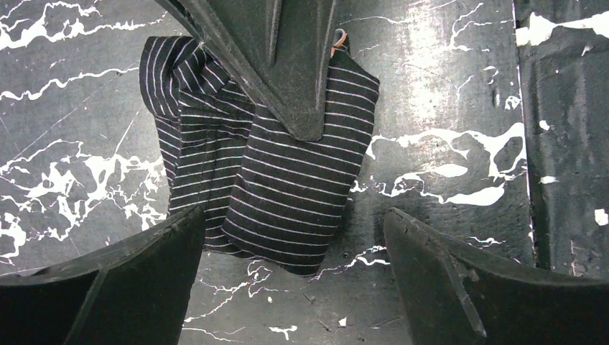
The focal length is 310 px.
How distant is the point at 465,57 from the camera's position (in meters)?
0.151

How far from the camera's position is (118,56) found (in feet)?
0.617

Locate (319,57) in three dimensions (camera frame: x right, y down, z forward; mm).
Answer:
(9, -48, 125)

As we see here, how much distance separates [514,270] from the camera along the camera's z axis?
73 mm

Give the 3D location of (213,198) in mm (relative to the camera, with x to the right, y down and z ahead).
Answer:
(-44, 12, 161)

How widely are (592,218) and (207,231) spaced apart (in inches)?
7.43

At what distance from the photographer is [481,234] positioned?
15.5 centimetres

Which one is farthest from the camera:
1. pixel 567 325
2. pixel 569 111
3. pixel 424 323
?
pixel 569 111

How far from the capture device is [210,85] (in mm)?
157

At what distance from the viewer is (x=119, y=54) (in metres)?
0.188

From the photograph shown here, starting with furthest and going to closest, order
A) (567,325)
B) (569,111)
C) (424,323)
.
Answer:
1. (569,111)
2. (424,323)
3. (567,325)

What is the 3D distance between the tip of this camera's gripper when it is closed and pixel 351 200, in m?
0.035

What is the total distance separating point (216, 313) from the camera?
0.609ft

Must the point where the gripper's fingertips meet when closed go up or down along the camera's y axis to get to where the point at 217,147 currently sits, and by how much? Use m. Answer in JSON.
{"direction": "up", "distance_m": 0.032}

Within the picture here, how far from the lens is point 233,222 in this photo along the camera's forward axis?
0.139m

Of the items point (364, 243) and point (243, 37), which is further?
point (364, 243)

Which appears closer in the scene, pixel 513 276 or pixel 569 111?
pixel 513 276

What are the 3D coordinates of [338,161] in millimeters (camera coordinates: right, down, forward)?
(18, -6, 141)

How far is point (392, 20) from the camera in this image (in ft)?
0.514

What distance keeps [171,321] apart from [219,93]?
105 mm

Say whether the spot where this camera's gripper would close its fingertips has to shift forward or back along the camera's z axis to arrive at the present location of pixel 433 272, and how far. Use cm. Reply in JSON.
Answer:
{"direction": "back", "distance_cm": 5.6}

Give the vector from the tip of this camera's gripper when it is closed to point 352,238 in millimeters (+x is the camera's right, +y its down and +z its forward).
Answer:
(31, 16, 18)

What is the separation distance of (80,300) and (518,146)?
17.9 cm

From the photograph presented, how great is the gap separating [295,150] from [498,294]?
9.1 cm

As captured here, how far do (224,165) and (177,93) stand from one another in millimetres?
43

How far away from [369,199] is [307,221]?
43mm

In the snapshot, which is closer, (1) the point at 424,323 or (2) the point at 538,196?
(1) the point at 424,323
